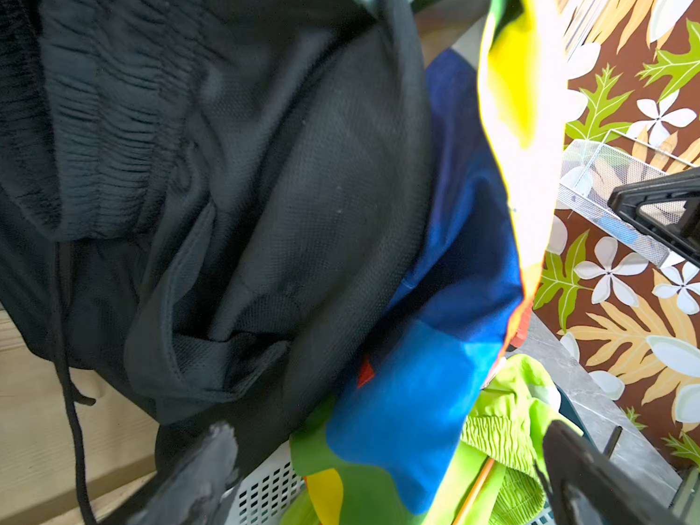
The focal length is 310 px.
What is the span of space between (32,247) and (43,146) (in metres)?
0.122

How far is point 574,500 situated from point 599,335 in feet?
2.661

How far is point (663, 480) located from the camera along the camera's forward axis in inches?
20.36

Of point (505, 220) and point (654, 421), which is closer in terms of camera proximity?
point (505, 220)

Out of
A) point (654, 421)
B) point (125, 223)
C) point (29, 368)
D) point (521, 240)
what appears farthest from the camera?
point (654, 421)

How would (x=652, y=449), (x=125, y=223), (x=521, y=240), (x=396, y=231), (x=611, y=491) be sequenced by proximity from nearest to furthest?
(x=611, y=491) < (x=521, y=240) < (x=396, y=231) < (x=125, y=223) < (x=652, y=449)

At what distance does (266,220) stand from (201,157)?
40mm

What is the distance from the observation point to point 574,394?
1.988ft

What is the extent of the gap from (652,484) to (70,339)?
87.7cm

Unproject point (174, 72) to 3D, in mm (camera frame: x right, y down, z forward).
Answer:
(-66, -68, 130)

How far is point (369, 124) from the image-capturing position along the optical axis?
0.104 m

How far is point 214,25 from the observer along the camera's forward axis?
12.1cm

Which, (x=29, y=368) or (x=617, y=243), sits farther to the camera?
(x=617, y=243)

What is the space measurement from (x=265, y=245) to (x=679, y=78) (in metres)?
0.820

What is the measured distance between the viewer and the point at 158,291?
151mm

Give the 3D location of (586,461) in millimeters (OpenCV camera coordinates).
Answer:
(57, 45, 69)

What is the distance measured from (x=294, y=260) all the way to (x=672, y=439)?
0.882 metres

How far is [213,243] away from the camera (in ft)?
0.527

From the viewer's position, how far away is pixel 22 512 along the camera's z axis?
1.038ft

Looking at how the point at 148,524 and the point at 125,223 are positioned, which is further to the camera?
the point at 125,223

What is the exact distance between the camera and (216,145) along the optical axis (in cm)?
13.4

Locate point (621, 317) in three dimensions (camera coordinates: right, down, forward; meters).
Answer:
(0.606, 0.116, 0.635)

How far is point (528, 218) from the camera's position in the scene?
0.082 metres
